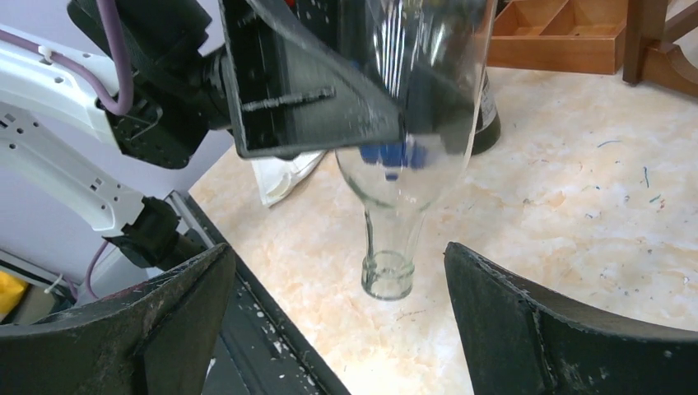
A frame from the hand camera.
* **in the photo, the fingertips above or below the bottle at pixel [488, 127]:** below
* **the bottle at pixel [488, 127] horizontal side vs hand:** right
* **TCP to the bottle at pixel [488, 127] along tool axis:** 25.4 centimetres
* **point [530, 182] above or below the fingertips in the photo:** above
